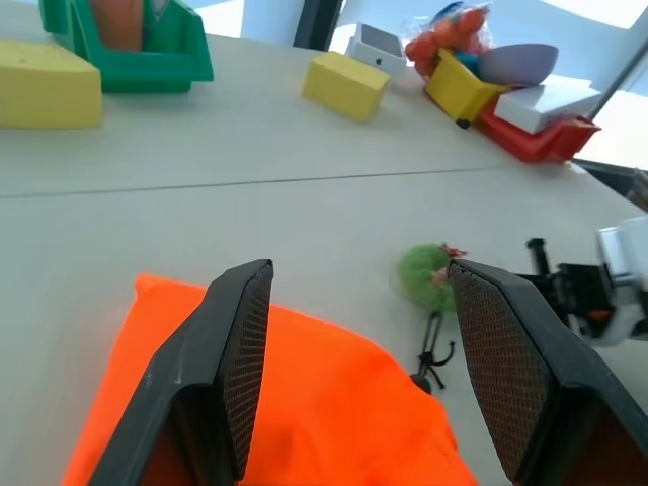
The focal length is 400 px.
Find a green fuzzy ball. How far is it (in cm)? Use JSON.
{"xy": [423, 260], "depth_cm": 31.0}
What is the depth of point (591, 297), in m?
0.259
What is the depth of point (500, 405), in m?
0.075
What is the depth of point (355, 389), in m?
0.203
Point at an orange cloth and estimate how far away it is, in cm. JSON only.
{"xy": [345, 419], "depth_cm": 19.1}
